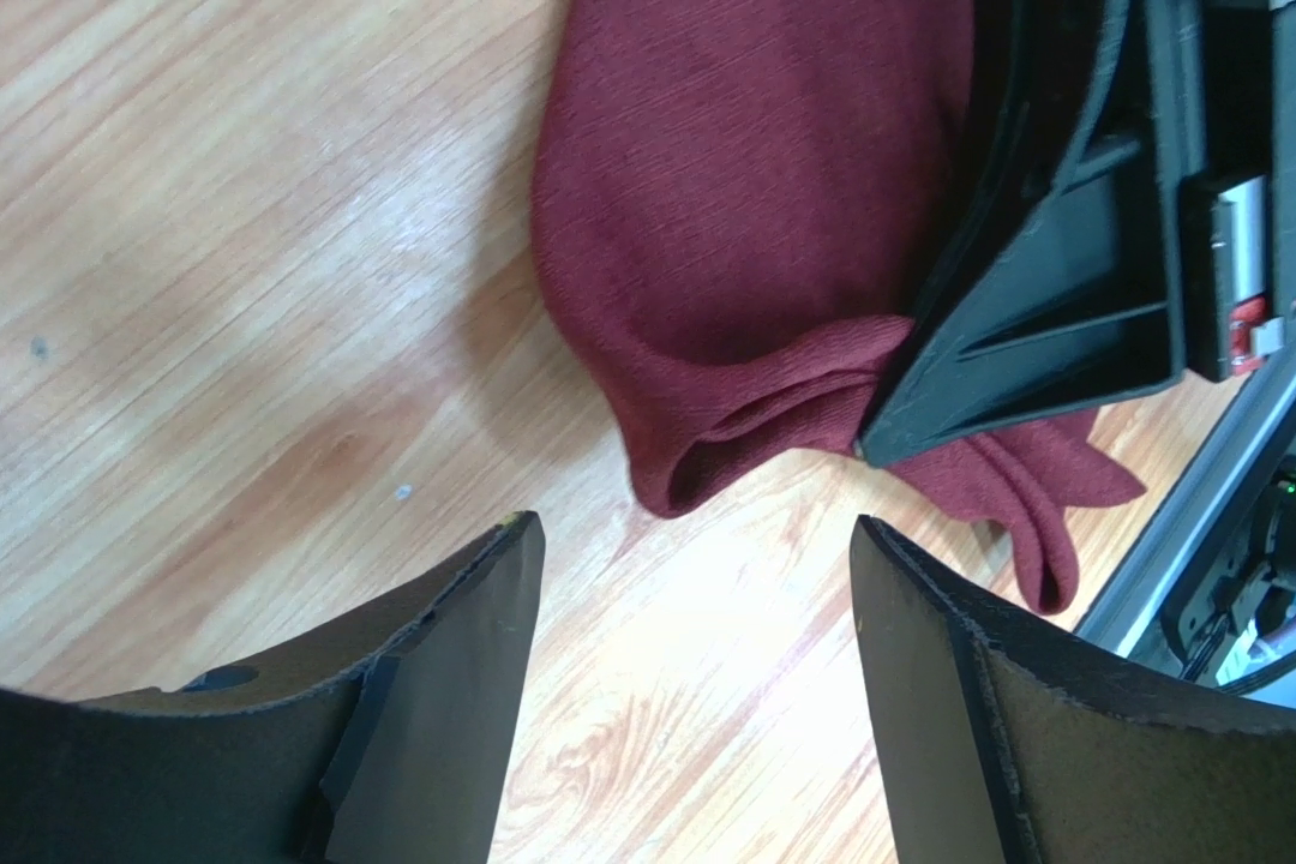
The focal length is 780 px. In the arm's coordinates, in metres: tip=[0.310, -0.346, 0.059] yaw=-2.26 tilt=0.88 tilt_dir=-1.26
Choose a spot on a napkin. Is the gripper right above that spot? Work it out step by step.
Napkin: pixel (733, 235)
Going straight down, the gripper lands at: (588, 488)
Error right in the image ≈ 0.039 m
Error up in the image ≈ 0.062 m
Image right, in the arm's axes = (cos(yaw), sin(yaw)) = (cos(-2.26), sin(-2.26)) = (-0.636, -0.772)
Image up, in the arm's axes = (-sin(yaw), cos(yaw)) = (0.772, -0.636)
Move = error right · image right + error up · image up = 0.039 · (-0.636, -0.772) + 0.062 · (0.772, -0.636) = (0.023, -0.070) m
Target = tip + move = (0.310, -0.346) + (0.023, -0.070) = (0.333, -0.416) m
Distance to move = √(0.023² + (-0.070)²) = 0.074 m
Lined up (within 0.02 m)? 0.074 ≥ 0.02, so no
